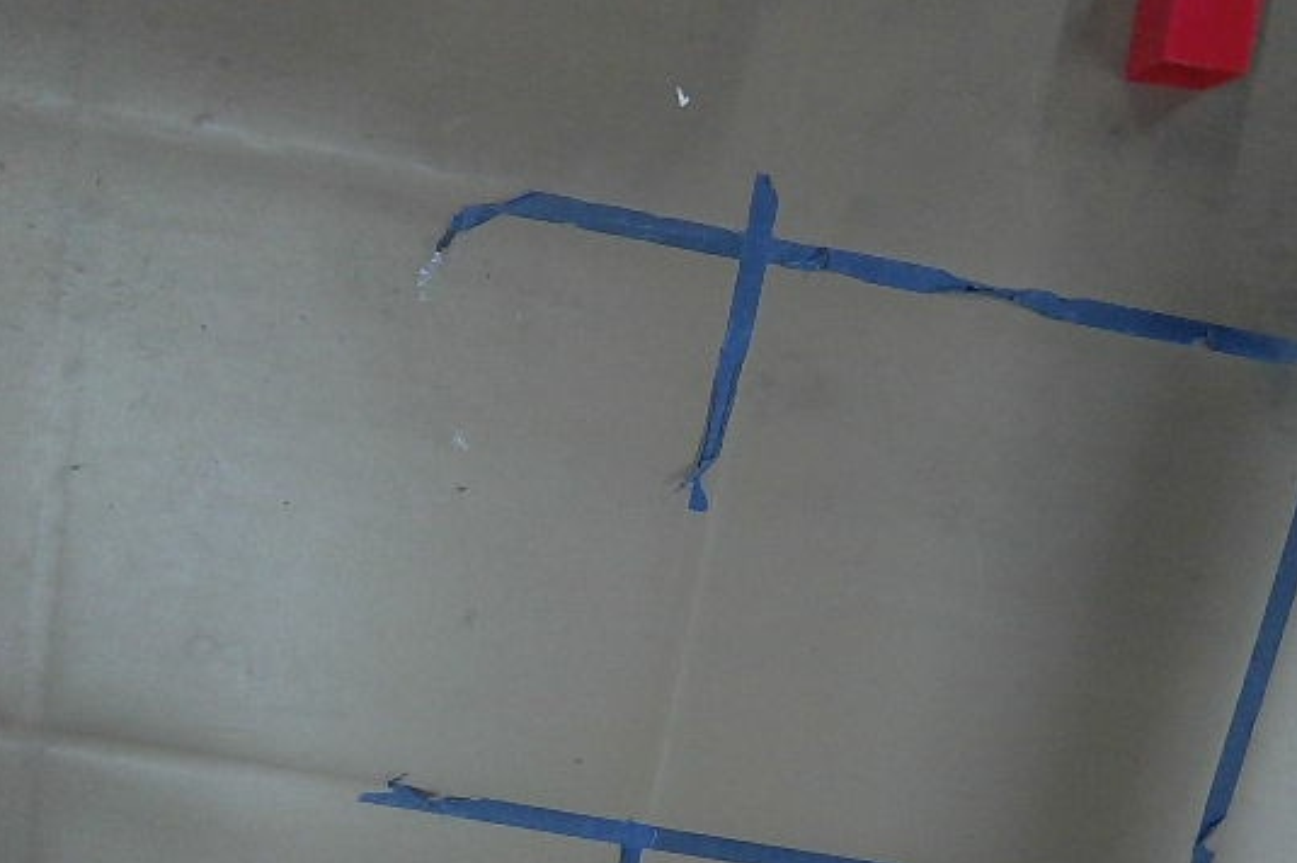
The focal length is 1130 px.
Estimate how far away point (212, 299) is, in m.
0.42
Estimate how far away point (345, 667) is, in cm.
45.0
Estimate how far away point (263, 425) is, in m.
0.43
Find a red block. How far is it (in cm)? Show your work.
Position in the image: (1196, 23)
Edges: (1136, 20), (1256, 36)
Size in the image = √((1256 − 1136)² + (36 − 20)²) = 121 px
True size ≈ 4.1 cm
Depth = focal length × true size / size in the image = 1130 × 4.1 / 121 = 38.3 cm
